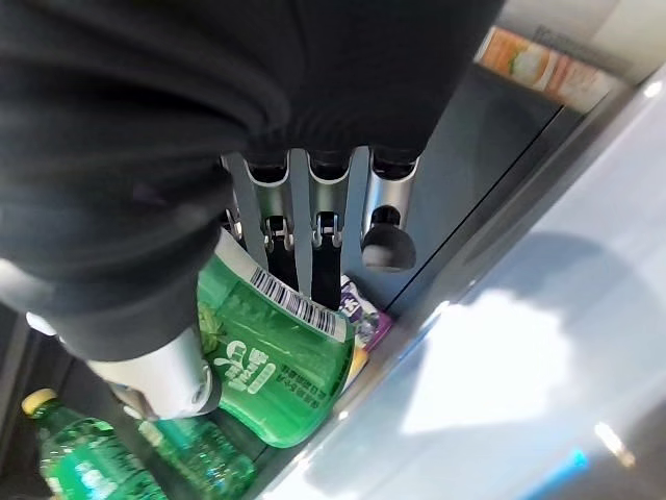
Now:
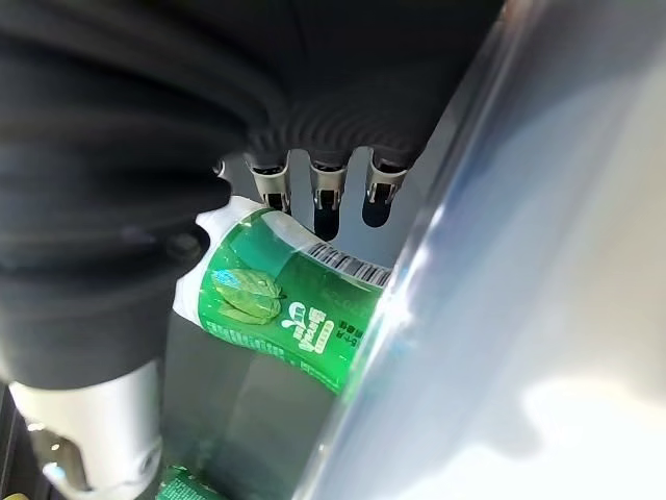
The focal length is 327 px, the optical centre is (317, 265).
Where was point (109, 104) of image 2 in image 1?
on the gripper
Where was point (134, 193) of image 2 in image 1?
on the gripper
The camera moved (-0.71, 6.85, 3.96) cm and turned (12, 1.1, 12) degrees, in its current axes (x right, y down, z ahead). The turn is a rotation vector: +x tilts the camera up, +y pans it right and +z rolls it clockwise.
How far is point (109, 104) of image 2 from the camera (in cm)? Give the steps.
Match in image 1: it moves with the camera, so can't triangulate
Estimated depth ≈ 4.5 cm
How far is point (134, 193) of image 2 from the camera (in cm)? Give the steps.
Match in image 1: it moves with the camera, so can't triangulate
Estimated depth ≈ 5.5 cm
